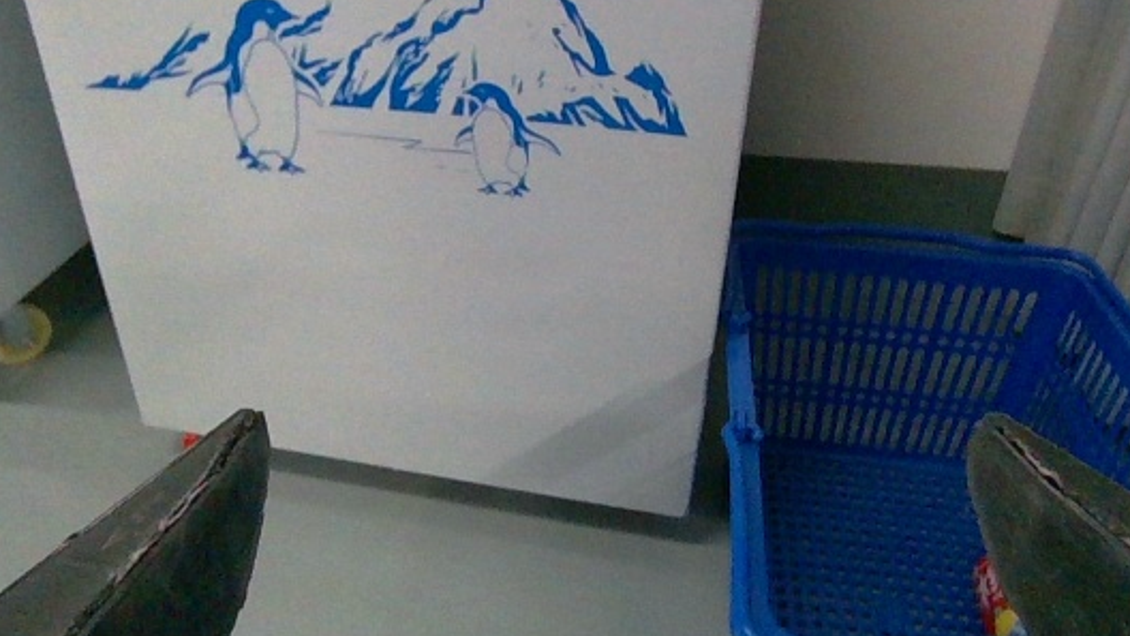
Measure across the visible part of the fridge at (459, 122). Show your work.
True size ≈ 50.1 cm
Endpoints: (60, 122), (741, 122)
Size in pixels = 741 - 60 = 681 px
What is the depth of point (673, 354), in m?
0.64
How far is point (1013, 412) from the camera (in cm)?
79.3
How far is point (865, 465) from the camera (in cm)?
82.7
